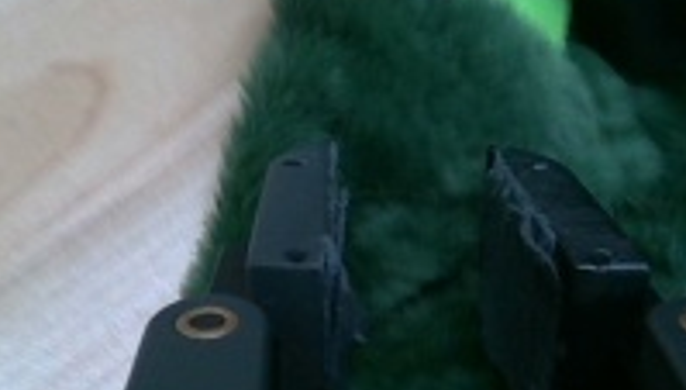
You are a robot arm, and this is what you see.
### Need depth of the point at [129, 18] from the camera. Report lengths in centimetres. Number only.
12.6

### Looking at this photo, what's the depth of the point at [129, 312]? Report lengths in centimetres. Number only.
10.5

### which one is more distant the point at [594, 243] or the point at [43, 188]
point at [43, 188]

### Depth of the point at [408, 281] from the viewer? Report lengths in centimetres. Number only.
9.6

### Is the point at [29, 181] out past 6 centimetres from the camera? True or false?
True

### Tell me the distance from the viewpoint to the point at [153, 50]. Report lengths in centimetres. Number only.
12.5

